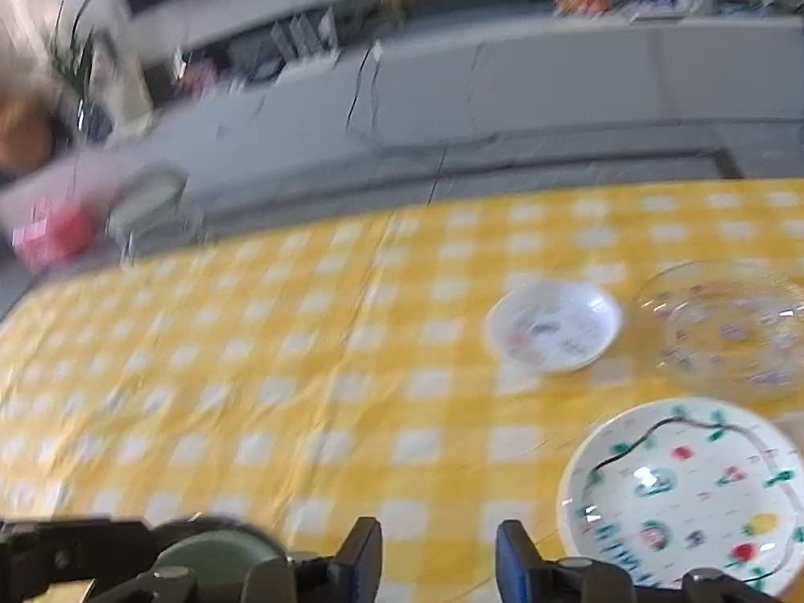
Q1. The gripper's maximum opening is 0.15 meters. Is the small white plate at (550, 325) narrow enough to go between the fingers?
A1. Yep.

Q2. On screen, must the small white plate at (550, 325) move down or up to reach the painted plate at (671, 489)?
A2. down

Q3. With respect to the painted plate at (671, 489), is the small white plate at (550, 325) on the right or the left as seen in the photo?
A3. left

